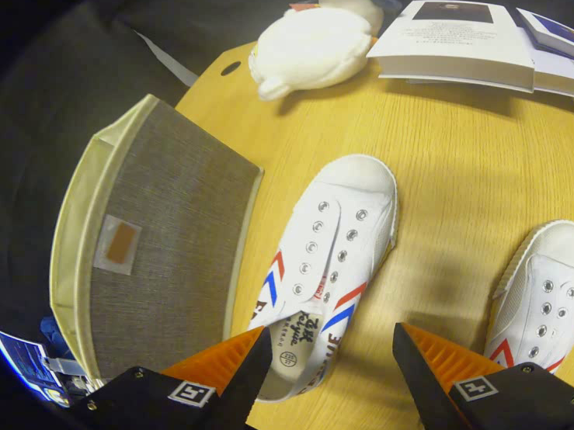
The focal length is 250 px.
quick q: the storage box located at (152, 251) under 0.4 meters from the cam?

yes

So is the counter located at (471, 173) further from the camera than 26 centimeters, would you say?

no

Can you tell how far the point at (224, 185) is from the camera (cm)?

26.0 centimeters

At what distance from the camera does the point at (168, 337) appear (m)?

0.190 meters

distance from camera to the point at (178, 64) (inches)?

31.9 inches

